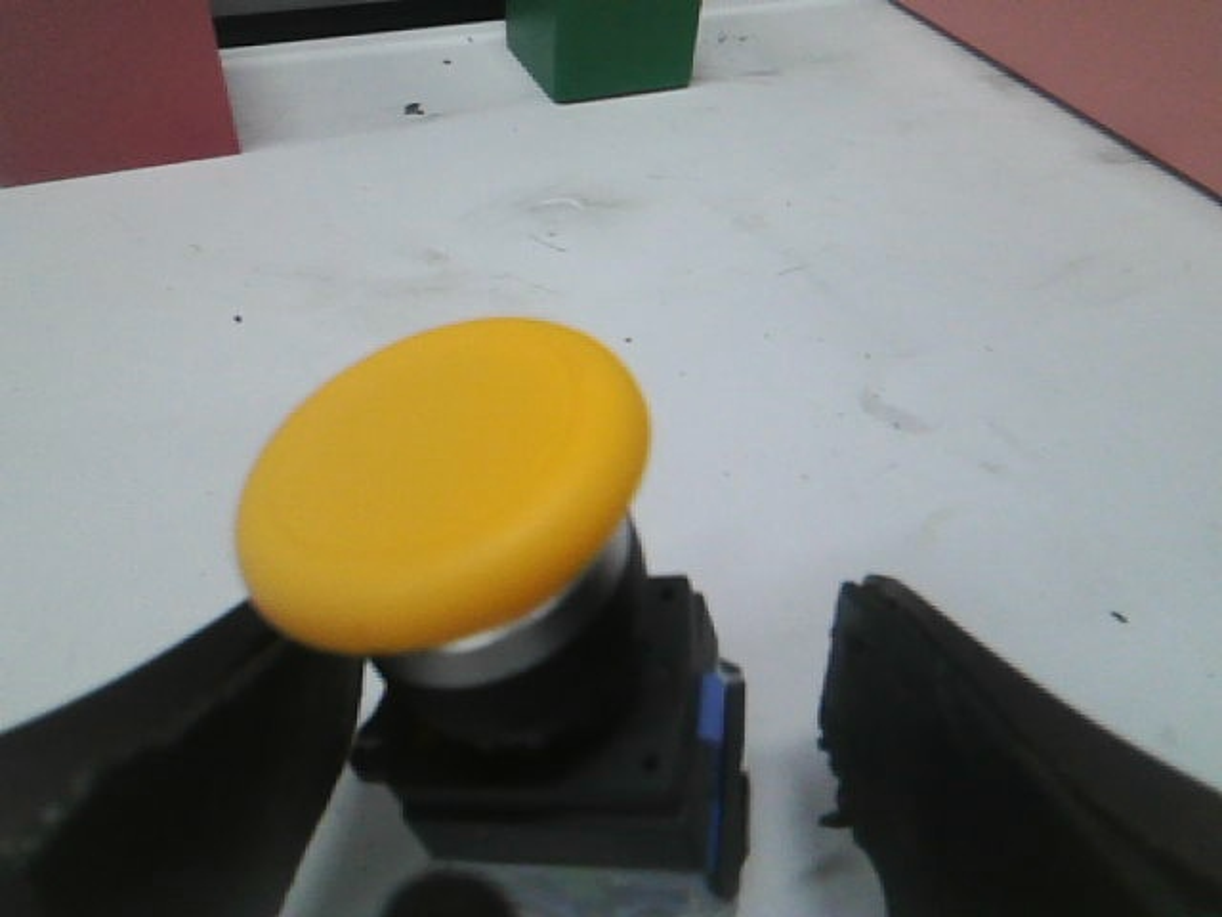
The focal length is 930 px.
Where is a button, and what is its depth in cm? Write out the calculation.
Position in the image: (455, 476)
Endpoints: (238, 553), (646, 418)
Size in pixels = sqrt((646 - 238)**2 + (553 - 418)**2) = 430 px
True size ~ 4.1 cm
Distance from the camera = focal length * true size / size in pixels = 930 * 4.1 / 430 = 8.9 cm
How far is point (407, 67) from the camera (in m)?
0.309
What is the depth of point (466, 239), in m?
0.241
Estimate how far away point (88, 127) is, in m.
0.241
